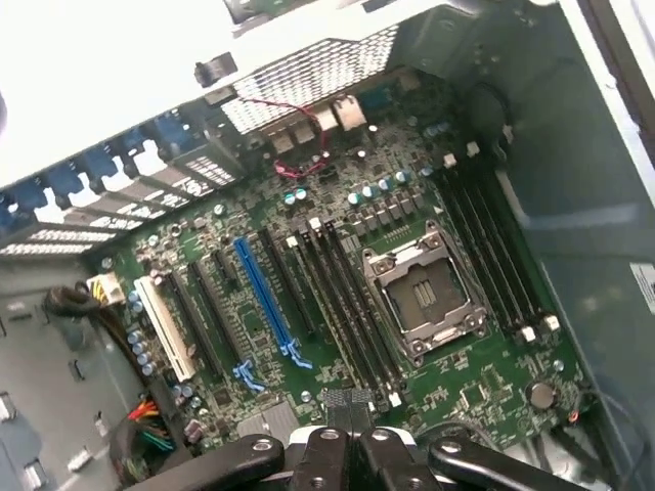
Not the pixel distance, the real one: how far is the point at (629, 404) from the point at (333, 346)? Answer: 0.220 m
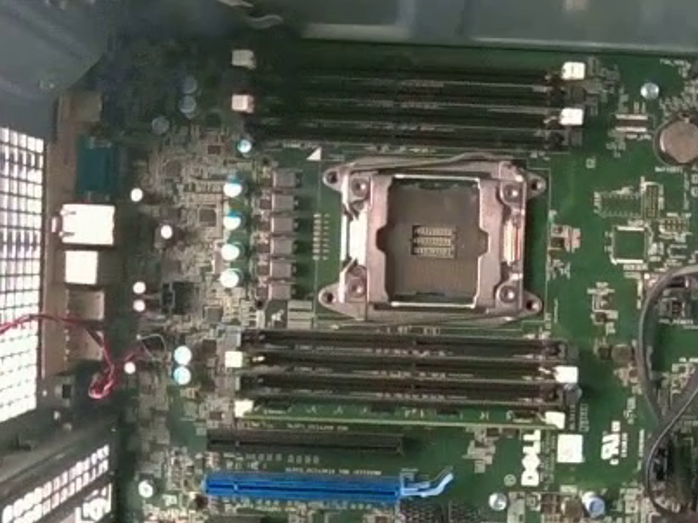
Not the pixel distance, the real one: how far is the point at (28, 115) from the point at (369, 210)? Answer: 0.145 m
